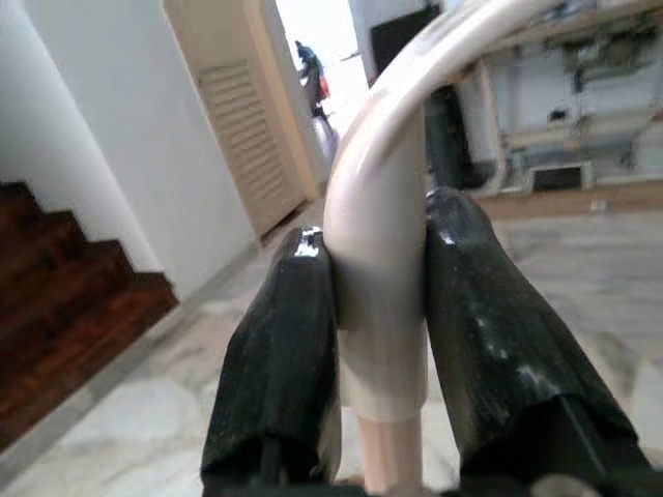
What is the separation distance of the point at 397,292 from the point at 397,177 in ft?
0.078

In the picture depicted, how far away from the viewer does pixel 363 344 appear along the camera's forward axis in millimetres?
92

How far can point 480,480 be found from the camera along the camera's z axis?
0.263 feet

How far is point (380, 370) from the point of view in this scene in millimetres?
95

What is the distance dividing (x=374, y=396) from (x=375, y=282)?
0.034 meters

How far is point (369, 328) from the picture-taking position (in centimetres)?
8.9

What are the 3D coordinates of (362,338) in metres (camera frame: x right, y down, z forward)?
(0.007, 0.021, 0.092)

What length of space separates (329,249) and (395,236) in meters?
0.013

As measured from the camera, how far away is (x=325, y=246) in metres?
0.084

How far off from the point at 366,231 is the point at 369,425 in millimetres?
57

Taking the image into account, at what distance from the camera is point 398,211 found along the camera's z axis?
0.249 feet

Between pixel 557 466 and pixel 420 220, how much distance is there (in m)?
0.056

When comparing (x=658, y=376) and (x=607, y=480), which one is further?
(x=658, y=376)

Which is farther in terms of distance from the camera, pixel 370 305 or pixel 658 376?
pixel 658 376

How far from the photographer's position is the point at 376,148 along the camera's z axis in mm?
70

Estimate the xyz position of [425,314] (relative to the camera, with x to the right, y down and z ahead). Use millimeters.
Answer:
(20, 15, 87)

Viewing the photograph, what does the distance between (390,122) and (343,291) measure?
0.118 ft

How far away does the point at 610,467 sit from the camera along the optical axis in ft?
0.244

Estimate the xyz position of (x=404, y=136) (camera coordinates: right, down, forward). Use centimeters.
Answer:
(1.2, -1.7, 6.9)

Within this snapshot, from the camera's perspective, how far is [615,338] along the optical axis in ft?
3.159
